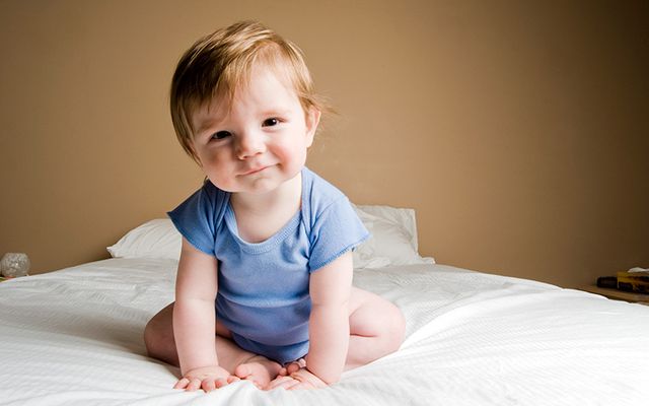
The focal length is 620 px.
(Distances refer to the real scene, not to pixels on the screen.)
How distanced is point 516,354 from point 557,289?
0.79 metres

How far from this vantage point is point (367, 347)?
1135mm

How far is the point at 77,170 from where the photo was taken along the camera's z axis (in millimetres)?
3170

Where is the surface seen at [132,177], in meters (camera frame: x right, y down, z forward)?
(-0.98, -0.13, 3.18)

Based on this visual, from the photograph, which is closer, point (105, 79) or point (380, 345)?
point (380, 345)

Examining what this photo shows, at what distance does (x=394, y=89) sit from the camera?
3352 millimetres

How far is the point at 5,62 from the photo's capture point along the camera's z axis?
124 inches

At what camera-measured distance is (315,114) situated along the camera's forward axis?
1.03 metres

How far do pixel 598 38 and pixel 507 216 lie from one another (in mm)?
1189

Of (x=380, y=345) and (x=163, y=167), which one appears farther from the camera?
(x=163, y=167)

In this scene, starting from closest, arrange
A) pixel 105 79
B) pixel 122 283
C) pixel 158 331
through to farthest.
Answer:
1. pixel 158 331
2. pixel 122 283
3. pixel 105 79

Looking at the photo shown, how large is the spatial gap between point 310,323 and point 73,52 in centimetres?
266

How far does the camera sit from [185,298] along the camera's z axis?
1.02 m

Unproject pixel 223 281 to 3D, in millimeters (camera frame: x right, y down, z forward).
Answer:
(-173, 134, 1062)

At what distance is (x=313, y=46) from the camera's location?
3.28m

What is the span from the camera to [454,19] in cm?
341

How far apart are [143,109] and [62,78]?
0.44m

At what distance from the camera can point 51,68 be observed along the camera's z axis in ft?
10.4

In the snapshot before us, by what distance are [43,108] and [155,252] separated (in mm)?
1088

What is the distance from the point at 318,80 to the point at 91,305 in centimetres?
205

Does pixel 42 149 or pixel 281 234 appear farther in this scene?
pixel 42 149

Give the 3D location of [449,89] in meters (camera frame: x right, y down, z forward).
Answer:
(0.69, -0.62, 3.40)

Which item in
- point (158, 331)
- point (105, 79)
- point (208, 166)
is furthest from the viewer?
point (105, 79)
